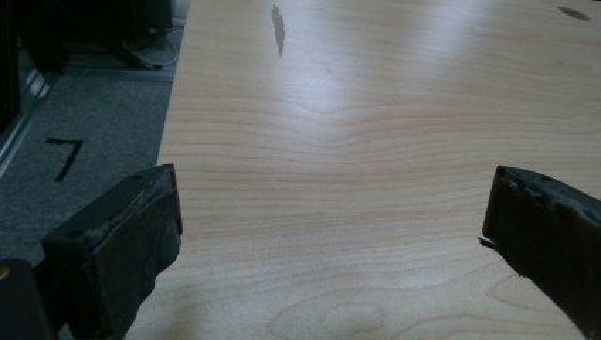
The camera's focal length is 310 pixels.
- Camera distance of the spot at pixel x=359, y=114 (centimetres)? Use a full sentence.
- The camera sees the spot at pixel x=359, y=114 at a depth of 20 cm.
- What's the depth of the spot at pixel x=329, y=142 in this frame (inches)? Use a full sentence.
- The range from the camera to the spot at pixel x=329, y=142 is 7 in.
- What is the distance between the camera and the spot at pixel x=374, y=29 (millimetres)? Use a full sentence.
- Along the camera's viewing axis, the spot at pixel x=374, y=29 is 293 mm out.
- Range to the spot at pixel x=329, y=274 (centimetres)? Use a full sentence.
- In this image, the depth of the spot at pixel x=329, y=274 is roughly 13 cm.
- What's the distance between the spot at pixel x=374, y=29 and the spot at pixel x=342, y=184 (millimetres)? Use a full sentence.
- In the real scene, the spot at pixel x=374, y=29 and the spot at pixel x=342, y=184 are separated by 203 mm, point to point.
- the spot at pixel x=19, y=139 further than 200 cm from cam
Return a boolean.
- false
